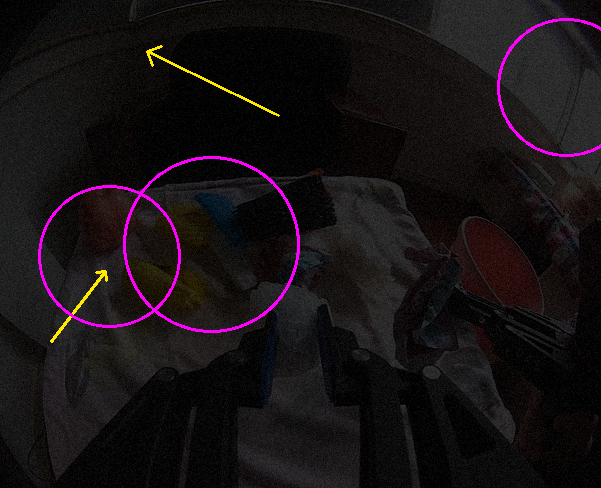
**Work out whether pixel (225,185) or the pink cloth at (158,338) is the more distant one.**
pixel (225,185)

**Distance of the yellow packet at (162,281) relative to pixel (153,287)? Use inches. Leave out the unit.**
0.5

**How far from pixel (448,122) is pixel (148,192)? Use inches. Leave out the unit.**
61.7

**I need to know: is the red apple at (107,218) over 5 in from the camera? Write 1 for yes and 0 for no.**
1

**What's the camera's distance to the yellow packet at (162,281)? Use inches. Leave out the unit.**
7.1

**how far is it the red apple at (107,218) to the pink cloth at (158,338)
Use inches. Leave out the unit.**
5.9

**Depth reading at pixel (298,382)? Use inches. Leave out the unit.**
6.9

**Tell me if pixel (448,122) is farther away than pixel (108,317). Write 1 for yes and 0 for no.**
1

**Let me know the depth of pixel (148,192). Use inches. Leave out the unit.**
10.8

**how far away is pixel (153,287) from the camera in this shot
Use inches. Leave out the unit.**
7.2

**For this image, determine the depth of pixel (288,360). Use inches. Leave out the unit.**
4.4

